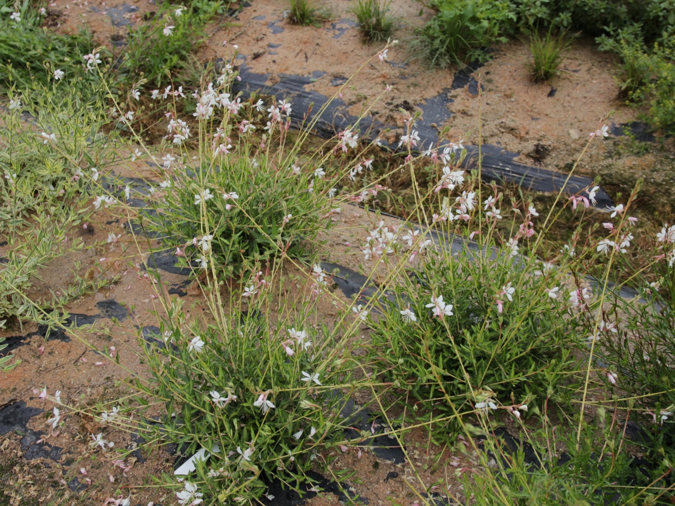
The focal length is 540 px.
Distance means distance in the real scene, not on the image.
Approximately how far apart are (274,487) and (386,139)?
9.79 ft

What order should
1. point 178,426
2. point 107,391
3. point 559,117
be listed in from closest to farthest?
point 178,426
point 107,391
point 559,117

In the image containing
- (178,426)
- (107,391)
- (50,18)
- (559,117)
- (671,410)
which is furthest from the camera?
(50,18)

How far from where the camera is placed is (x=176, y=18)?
201 inches

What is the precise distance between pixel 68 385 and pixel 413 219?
7.80 ft

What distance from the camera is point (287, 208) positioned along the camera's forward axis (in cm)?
283

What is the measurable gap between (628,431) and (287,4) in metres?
5.17

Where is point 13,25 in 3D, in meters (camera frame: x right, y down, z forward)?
(-2.95, -2.08, 4.99)

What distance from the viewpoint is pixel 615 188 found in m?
3.91

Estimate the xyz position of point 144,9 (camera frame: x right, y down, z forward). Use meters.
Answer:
(-2.01, -2.54, 5.65)

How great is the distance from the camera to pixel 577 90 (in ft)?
14.8

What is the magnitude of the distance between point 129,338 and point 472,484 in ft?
5.80

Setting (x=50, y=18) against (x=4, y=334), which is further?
(x=50, y=18)

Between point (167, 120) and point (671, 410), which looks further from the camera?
point (167, 120)

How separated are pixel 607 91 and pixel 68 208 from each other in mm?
4189

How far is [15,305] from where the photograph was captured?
2.67 m

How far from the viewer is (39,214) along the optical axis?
311 centimetres

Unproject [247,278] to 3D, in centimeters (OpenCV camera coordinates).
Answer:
(-48, 13, 286)

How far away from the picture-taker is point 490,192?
398cm

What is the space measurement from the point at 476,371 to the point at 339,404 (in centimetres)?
64

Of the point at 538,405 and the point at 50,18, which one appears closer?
the point at 538,405

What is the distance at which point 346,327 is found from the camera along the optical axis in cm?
252

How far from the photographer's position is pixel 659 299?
7.34 ft
